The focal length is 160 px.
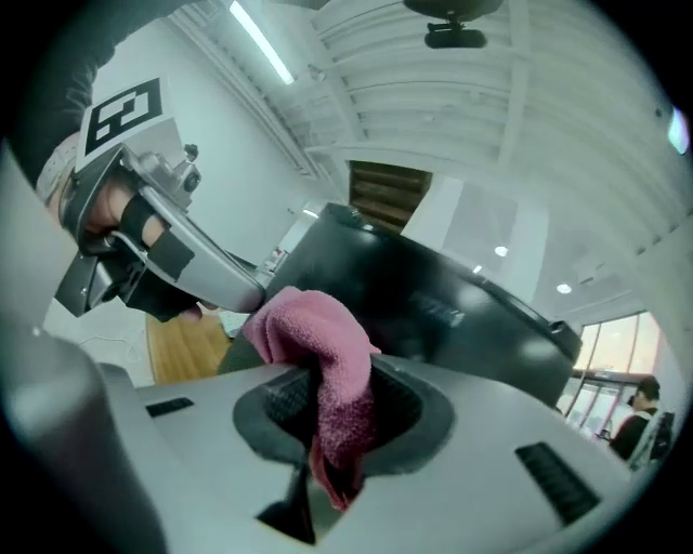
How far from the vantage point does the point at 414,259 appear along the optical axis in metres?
0.174

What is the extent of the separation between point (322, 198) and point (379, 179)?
200.6 centimetres

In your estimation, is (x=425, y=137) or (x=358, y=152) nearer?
(x=425, y=137)

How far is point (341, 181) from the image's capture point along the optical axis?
2881mm

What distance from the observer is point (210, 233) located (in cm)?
240.9

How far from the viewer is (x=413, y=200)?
2.013 meters

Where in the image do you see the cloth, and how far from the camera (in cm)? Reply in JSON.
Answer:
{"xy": [324, 357], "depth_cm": 7.9}

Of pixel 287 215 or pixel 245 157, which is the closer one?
pixel 245 157

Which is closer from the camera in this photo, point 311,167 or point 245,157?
point 245,157

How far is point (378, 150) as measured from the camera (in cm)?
167.7

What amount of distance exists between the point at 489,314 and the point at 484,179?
1.794 meters

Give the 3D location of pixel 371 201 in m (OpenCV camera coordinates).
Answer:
(0.468, -1.199, 2.576)

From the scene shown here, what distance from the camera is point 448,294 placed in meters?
0.149

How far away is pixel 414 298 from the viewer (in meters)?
0.161

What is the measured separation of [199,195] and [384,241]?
3.201 m

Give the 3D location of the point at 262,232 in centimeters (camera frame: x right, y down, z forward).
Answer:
(-170.4, -87.7, 318.6)

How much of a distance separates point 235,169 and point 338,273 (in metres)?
3.216

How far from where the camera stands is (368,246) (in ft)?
0.656
